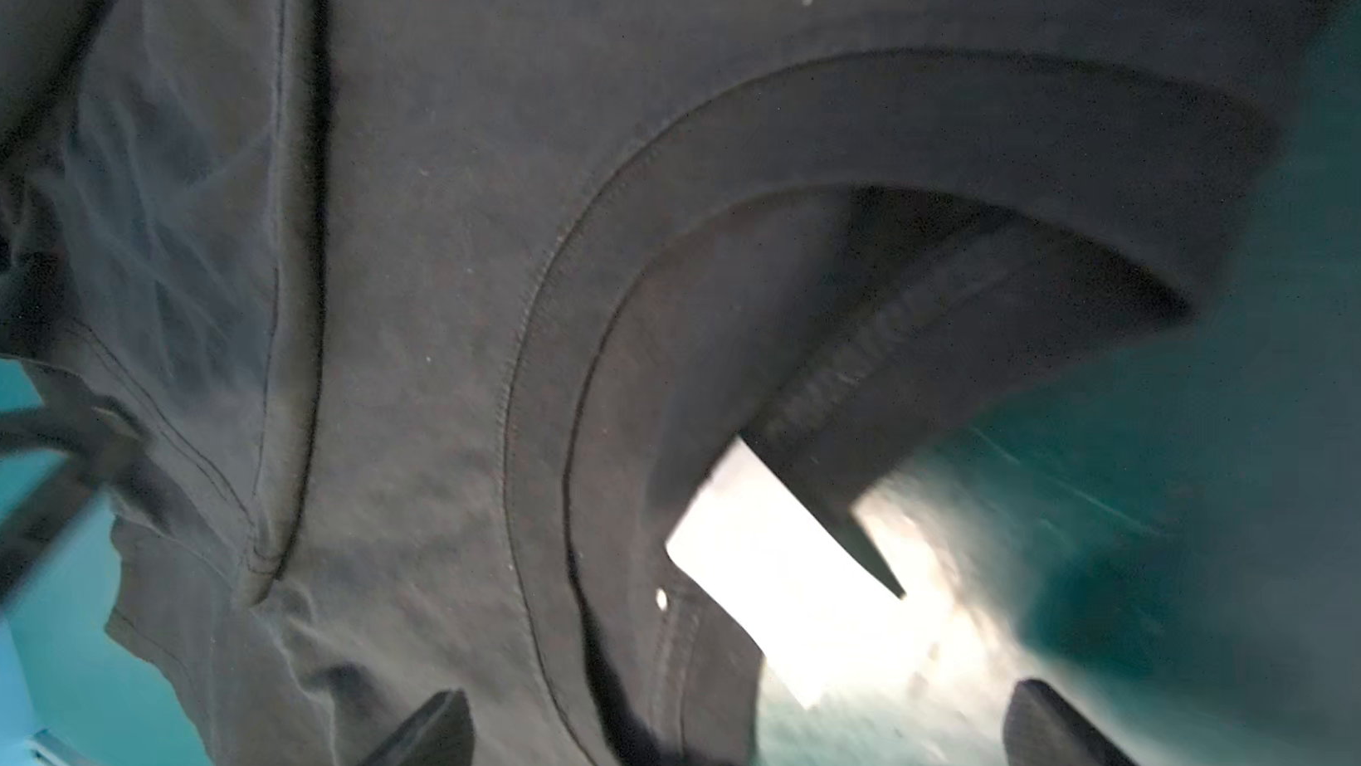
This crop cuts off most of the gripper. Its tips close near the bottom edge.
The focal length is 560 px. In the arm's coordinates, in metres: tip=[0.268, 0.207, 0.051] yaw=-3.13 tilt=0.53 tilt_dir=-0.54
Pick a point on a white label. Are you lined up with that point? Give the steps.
White label: at (763, 578)
Where the gripper would land: (782, 620)
Gap right in the picture ≈ -0.004 m
Gap up in the picture ≈ 0.010 m
Picture right, in the arm's axes = (cos(yaw), sin(yaw)) = (cos(-3.13), sin(-3.13)) = (-1.000, -0.012)
Picture up, in the arm's axes = (-sin(yaw), cos(yaw)) = (0.012, -1.000)
Move = gap right · picture right + gap up · picture up = -0.004 · (-1.000, -0.012) + 0.010 · (0.012, -1.000) = (0.004, -0.010) m
Goal = tip + move = (0.268, 0.207) + (0.004, -0.010) = (0.272, 0.197) m
Distance to move = √(0.004² + (-0.010)²) = 0.011 m
Lined up (within 0.02 m)? 0.011 < 0.02, so yes
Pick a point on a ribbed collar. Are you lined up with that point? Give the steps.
Ribbed collar: at (574, 422)
Where the gripper would land: (782, 620)
Gap right in the picture ≈ -0.057 m
Gap up in the picture ≈ 0.039 m
Picture right, in the arm's axes = (cos(yaw), sin(yaw)) = (cos(-3.13), sin(-3.13)) = (-1.000, -0.012)
Picture up, in the arm's axes = (-sin(yaw), cos(yaw)) = (0.012, -1.000)
Move = gap right · picture right + gap up · picture up = -0.057 · (-1.000, -0.012) + 0.039 · (0.012, -1.000) = (0.057, -0.038) m
Goal = tip + move = (0.268, 0.207) + (0.057, -0.038) = (0.325, 0.169) m
Distance to move = √(0.057² + (-0.038)²) = 0.069 m
Lined up (within 0.02 m)? 0.069 ≥ 0.02, so no
